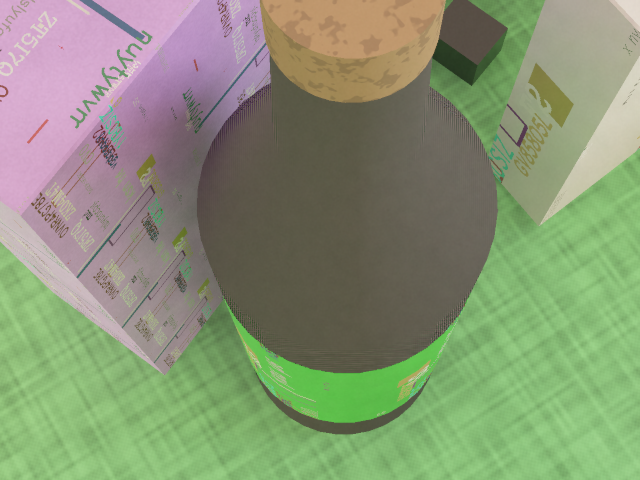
Based on this photo, what's the distance between the block at (468, 40) and the bottle at (347, 211), in cm? A rough figure will do. Spell it out.
twenty-six centimetres
Is the spot at pixel (106, 239) nearer than 56 centimetres to the camera or not? Reply YES or NO.
YES
Can you measure the spot at pixel (188, 330) to the spot at pixel (155, 374), in cm? A rough figure will do. Spell it out.
three centimetres
Camera-to-block at (468, 40) range, in cm? A rough figure will do. Spell it out.
forty-eight centimetres
